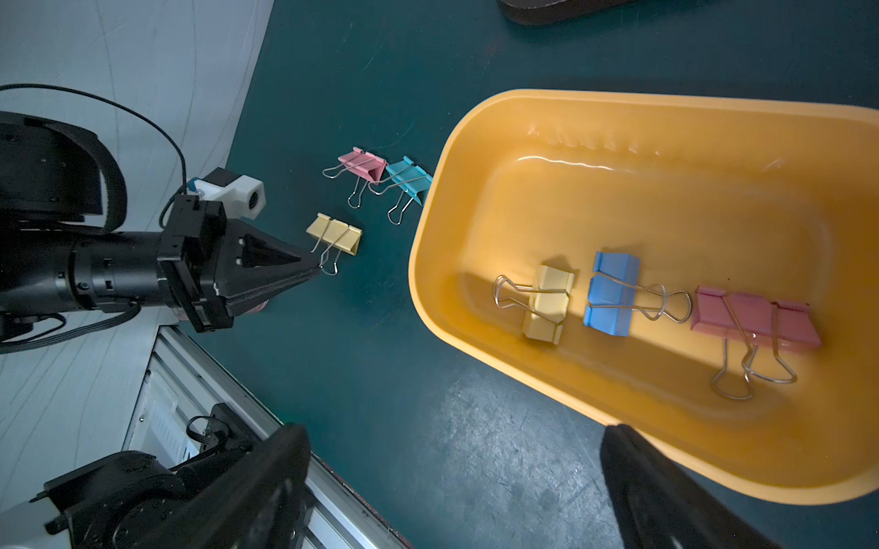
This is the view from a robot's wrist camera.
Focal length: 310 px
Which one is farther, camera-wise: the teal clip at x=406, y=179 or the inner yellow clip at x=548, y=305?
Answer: teal clip
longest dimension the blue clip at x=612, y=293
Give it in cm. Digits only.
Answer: 5.3
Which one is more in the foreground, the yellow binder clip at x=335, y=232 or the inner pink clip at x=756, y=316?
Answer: inner pink clip
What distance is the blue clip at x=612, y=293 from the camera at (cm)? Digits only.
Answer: 21.4
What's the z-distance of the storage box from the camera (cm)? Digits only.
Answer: 23.1
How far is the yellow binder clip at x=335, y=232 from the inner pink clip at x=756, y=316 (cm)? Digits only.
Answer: 34.6
